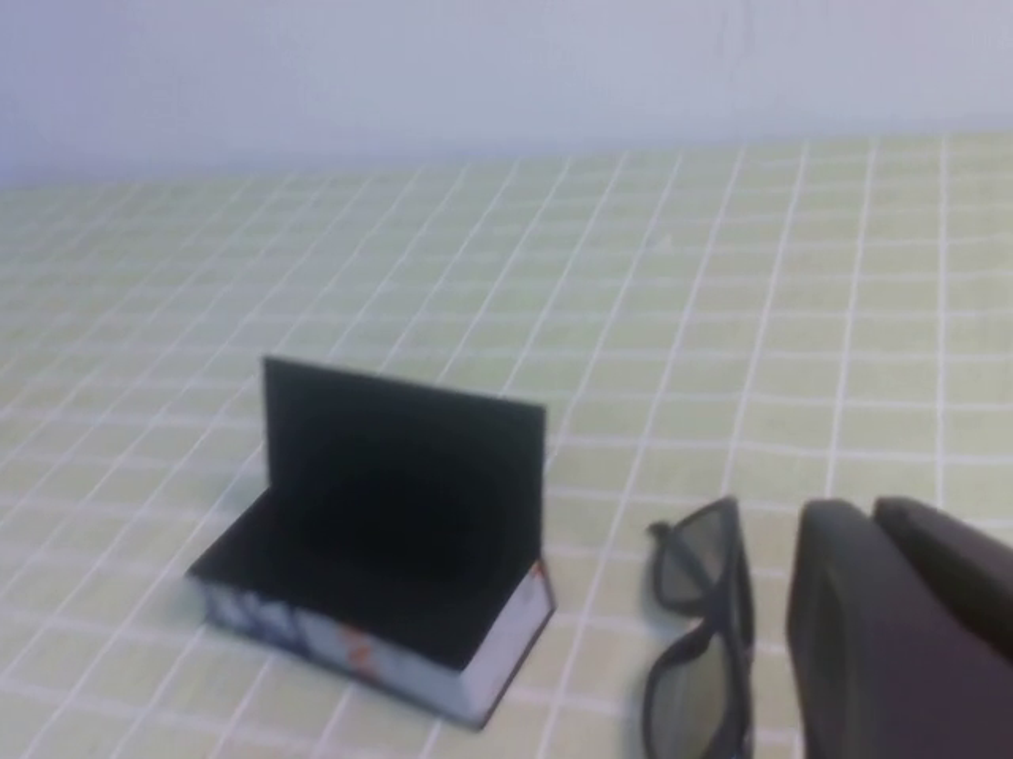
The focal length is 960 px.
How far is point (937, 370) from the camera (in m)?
0.531
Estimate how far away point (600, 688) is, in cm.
41.7
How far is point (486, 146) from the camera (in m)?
0.904
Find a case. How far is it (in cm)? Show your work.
Pixel: (396, 554)
Endpoints: (341, 672), (442, 389)
Size in the image = √((442 − 341)² + (672 − 389)²) = 300 px
Real size ≈ 14.0 cm
Depth = focal length × real size / size in the image = 960 × 14.0 / 300 = 44.8 cm
